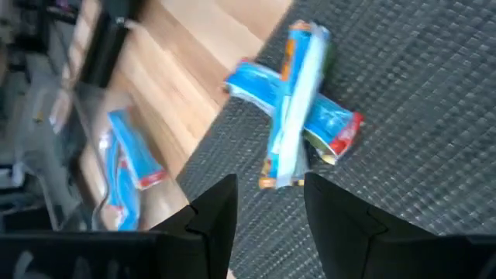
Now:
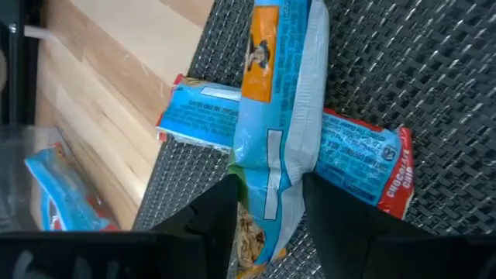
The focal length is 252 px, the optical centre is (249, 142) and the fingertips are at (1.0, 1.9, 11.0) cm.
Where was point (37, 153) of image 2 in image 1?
[115, 110]
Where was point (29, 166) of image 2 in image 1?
[109, 118]
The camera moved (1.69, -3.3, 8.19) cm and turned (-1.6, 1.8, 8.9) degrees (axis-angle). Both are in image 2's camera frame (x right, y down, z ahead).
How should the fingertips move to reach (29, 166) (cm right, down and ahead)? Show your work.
In image 1: (109, 118)
Lens distortion: small
Corrected for the turn = (109, 118) rotated by (1.6, -1.8, -8.9) degrees = (96, 133)
Shift in x = 96 - 29 = 67 px
Pixels from centre = 96 - 249 = -153 px
Depth = (focal length * move right - pixels from centre * move ahead) / shift = (252 * 1.69 - (-153) * 8.19) / 67 = (425.88 - (-1253.07)) / 67 = 1678.95 / 67 = 25.1 cm
Right of the camera ~ -22.3 cm
Down from the camera ~ 2.4 cm
From the fingertips = (right, down, depth) - fingertips = (-22.3, 2.4, 25.1) - (1.0, 1.9, 11.0) = (-23.3, 0.5, 14.1) cm
Would the fingertips close on that exact spot? no
